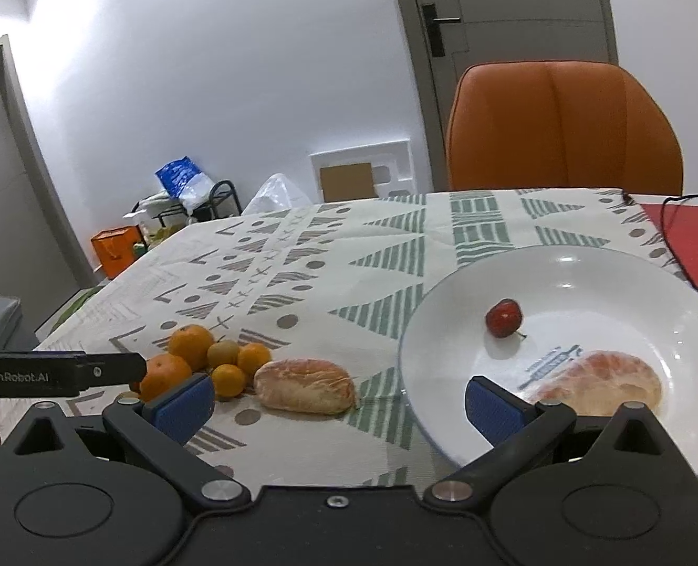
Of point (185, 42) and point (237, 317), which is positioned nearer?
point (237, 317)

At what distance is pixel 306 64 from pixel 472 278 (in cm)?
162.7

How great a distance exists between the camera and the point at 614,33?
3.554 ft

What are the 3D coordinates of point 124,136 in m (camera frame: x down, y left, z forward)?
(-0.890, 1.343, 1.967)

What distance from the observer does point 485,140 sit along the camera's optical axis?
62.6 cm

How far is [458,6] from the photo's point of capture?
124.6 centimetres

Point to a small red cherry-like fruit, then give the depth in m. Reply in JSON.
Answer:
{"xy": [503, 319], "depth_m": 0.240}

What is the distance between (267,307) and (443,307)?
160 millimetres

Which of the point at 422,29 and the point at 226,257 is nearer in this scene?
the point at 226,257

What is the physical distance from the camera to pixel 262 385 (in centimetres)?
25.5

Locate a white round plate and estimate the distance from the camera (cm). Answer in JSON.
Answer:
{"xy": [437, 335], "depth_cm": 23.9}

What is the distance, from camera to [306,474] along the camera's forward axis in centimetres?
20.0

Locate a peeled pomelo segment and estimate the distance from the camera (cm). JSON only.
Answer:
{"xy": [595, 383], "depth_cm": 17.9}

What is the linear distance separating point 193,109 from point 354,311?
1922 mm

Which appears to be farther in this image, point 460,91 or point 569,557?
point 460,91

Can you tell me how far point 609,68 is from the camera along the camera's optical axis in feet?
1.860

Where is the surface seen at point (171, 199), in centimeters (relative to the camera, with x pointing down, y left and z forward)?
(-45.0, 94.3, 191.3)

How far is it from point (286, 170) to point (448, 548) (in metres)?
1.936

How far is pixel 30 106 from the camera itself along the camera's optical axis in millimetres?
1816

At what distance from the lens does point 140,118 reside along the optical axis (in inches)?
74.11
